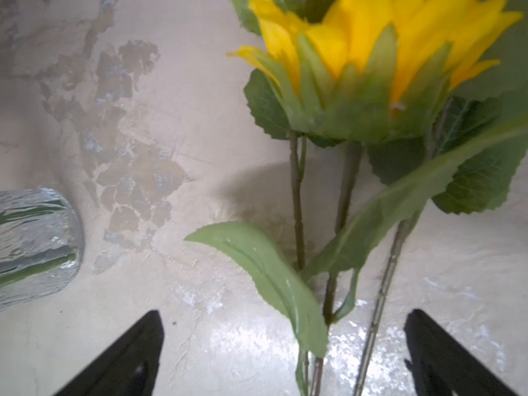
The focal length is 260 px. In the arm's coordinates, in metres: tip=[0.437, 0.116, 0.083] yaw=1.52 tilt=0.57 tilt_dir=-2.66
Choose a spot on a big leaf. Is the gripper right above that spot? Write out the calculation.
Big leaf: at (300, 311)
Where the gripper would land: (301, 303)
Offset right in the image: about -0.001 m
Offset up in the image: about -0.003 m
Image right, in the arm's axes = (cos(yaw), sin(yaw)) = (cos(1.52), sin(1.52)) = (0.051, 0.999)
Image up, in the arm's axes = (-sin(yaw), cos(yaw)) = (-0.999, 0.051)
Move = offset right * image right + offset up * image up = -0.001 * (0.051, 0.999) + (-0.003) * (-0.999, 0.051) = (0.003, -0.001) m
Goal = tip + move = (0.437, 0.116) + (0.003, -0.001) = (0.440, 0.115) m
Distance to move = sqrt(0.003^2 + (-0.001)^2) = 0.003 m
Lined up (within 0.02 m)? 0.003 < 0.02, so yes
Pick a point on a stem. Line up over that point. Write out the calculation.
Stem: at (349, 182)
Where the gripper would land: (301, 303)
Offset right in the image: about 0.017 m
Offset up in the image: about 0.051 m
Image right, in the arm's axes = (cos(yaw), sin(yaw)) = (cos(1.52), sin(1.52)) = (0.051, 0.999)
Image up, in the arm's axes = (-sin(yaw), cos(yaw)) = (-0.999, 0.051)
Move = offset right * image right + offset up * image up = 0.017 * (0.051, 0.999) + 0.051 * (-0.999, 0.051) = (-0.050, 0.020) m
Goal = tip + move = (0.437, 0.116) + (-0.050, 0.020) = (0.387, 0.136) m
Distance to move = sqrt((-0.050)^2 + 0.020^2) = 0.054 m
Lined up before the move (within 0.02 m)? 0.054 >= 0.02, so no
